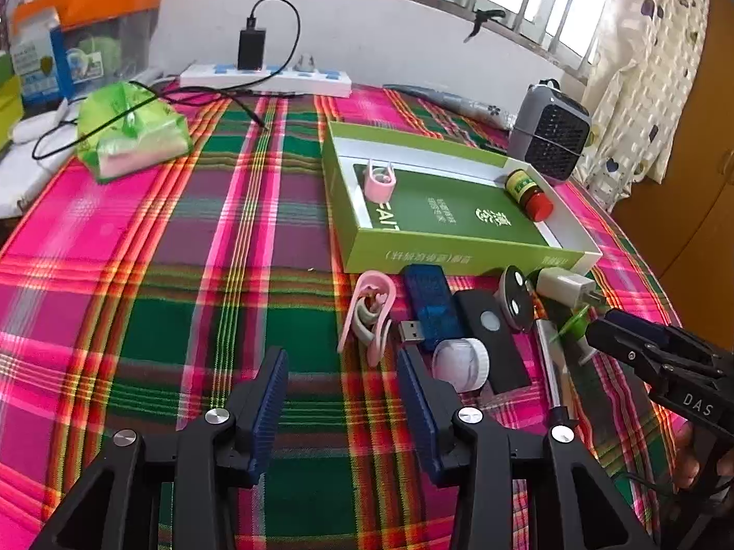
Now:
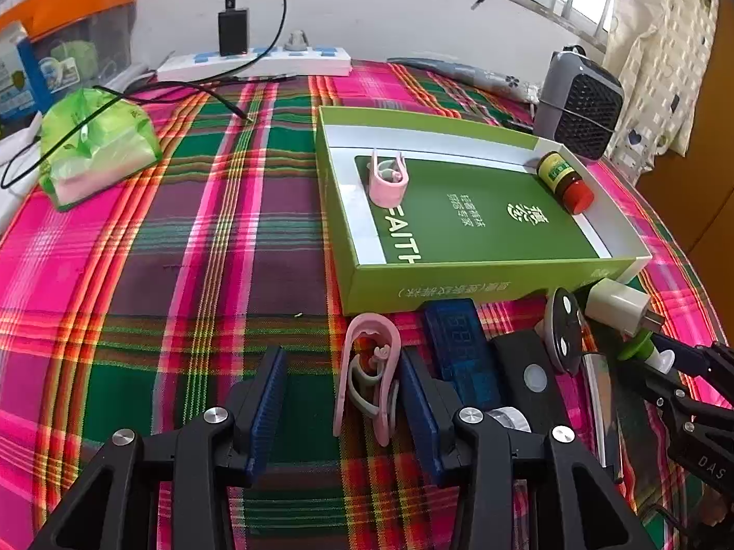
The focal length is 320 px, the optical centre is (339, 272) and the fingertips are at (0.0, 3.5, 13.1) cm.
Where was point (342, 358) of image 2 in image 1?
[349, 302]
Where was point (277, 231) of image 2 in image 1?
[293, 213]
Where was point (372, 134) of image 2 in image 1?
[367, 147]
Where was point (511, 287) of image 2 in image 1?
[472, 261]
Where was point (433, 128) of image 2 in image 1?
[419, 146]
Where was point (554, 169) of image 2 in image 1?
[519, 183]
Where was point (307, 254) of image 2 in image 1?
[316, 229]
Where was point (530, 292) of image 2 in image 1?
[490, 269]
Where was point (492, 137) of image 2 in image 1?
[468, 156]
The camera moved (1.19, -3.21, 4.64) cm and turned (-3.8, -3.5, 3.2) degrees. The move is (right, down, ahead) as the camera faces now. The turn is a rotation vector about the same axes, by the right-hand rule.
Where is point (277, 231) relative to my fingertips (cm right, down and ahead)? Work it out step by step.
Same point in image 1: (293, 213)
Lens distortion: small
Without the rotation = (293, 213) rotated by (3.8, 3.5, -3.2) degrees = (308, 193)
Parallax in y = 193 − 231 = -38 px
Pixels from centre = 193 − 272 = -79 px
Depth = (focal length × move down − pixels from centre × move ahead) / parallax = (320 × (-3.21) − (-79) × 4.64) / (-38) = (-1027.2 − (-366.56)) / (-38) = -660.64 / (-38) = 17.4 cm
Right of the camera = (x − centre x) × depth / focal length = (277 − 339) × 17.4 / 320 = -3.4 cm
Down from the camera = (y − centre y) × depth / focal length = (231 − 272) × 17.4 / 320 = -2.2 cm
From the fingertips = (right, down, depth) − fingertips = (-3.4, -2.2, 17.4) − (0.0, 3.5, 13.1) = (-3.4, -5.7, 4.3) cm
Between the fingers? no
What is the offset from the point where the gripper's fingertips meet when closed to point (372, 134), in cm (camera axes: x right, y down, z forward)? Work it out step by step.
Same point in image 1: (367, 147)
Lens distortion: small
Without the rotation = (367, 147) rotated by (3.8, 3.5, -3.2) degrees = (380, 119)
Parallax in y = 119 − 134 = -15 px
Pixels from centre = 119 − 272 = -153 px
Depth = (focal length × move down − pixels from centre × move ahead) / parallax = (320 × (-3.21) − (-153) × 4.64) / (-15) = (-1027.2 − (-709.92)) / (-15) = -317.28 / (-15) = 21.2 cm
Right of the camera ≈ 2.3 cm
Down from the camera ≈ -9.9 cm
From the fingertips = (right, down, depth) − fingertips = (2.3, -9.9, 21.2) − (0.0, 3.5, 13.1) = (2.3, -13.4, 8.1) cm
Between the fingers? no
